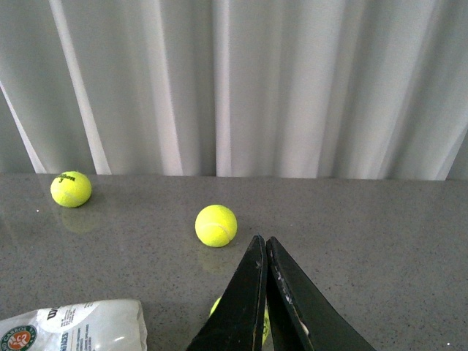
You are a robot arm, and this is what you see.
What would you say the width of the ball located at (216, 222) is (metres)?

0.066 m.

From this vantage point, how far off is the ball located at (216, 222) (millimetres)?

448 mm.

